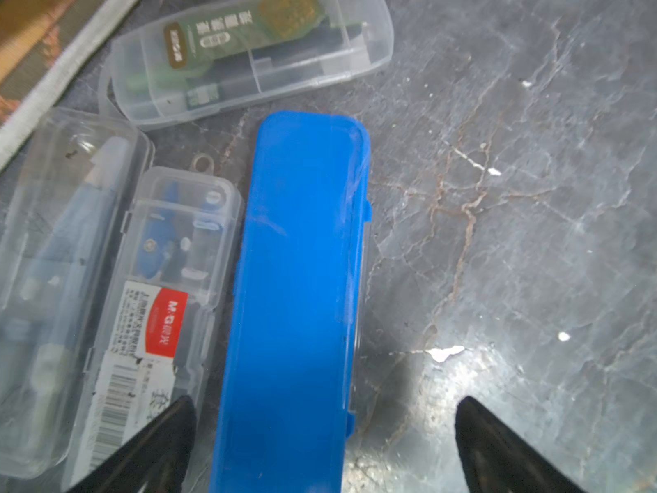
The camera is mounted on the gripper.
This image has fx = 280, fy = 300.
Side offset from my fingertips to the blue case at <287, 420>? 0.6 in left
